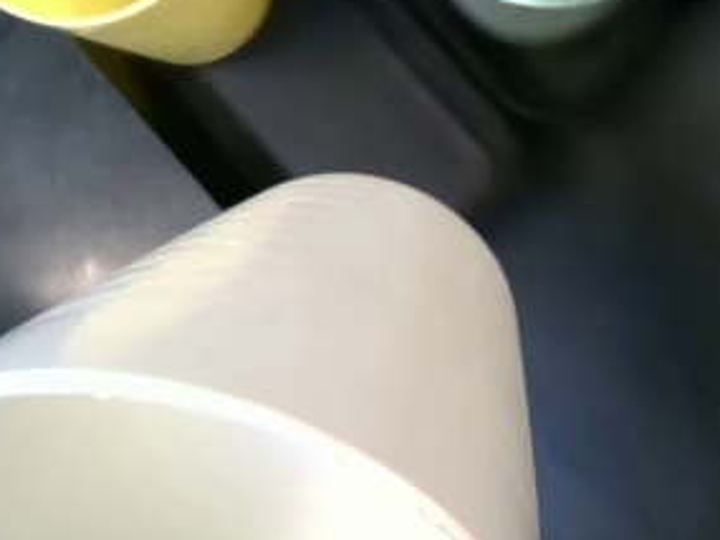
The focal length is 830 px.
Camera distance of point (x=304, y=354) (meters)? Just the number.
0.082
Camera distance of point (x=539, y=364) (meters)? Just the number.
0.298
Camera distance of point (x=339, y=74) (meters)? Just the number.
0.312
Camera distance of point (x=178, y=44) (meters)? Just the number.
0.283
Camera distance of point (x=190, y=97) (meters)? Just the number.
0.323
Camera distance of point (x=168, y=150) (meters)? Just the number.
0.326
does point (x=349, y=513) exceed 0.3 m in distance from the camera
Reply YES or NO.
NO
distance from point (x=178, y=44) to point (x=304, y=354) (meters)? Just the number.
0.222
